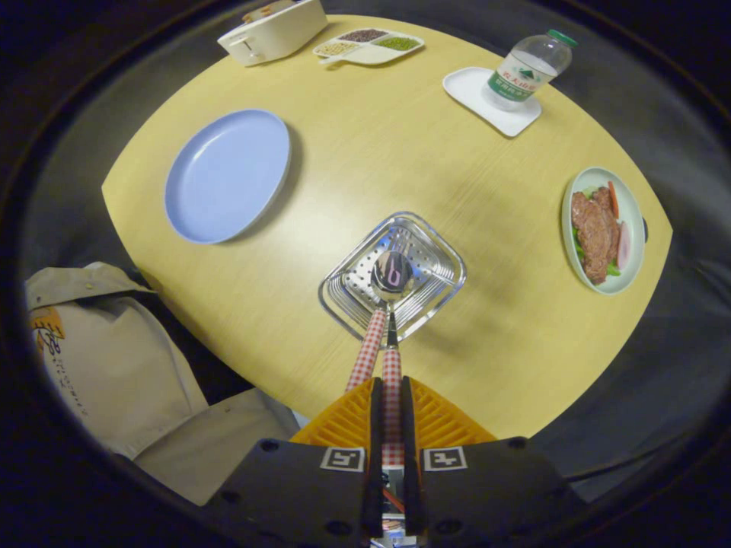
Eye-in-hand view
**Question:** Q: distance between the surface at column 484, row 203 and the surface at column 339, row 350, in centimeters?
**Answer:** I'd say 27.3 centimeters.

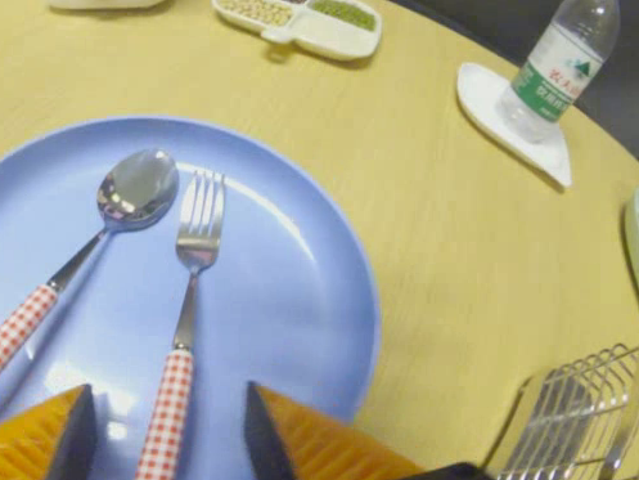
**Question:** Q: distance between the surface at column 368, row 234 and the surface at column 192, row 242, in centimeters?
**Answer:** I'd say 10.7 centimeters.

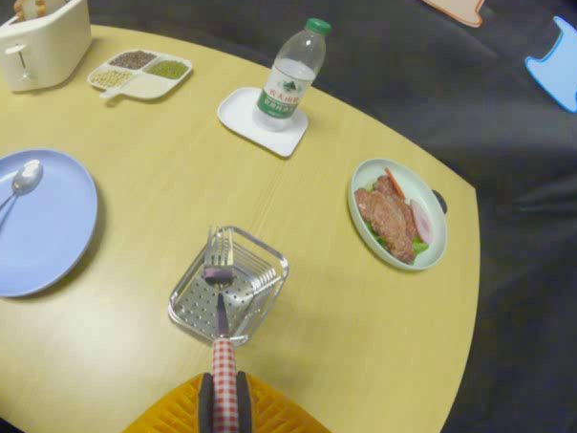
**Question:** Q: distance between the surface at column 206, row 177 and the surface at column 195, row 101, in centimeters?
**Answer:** I'd say 18.1 centimeters.

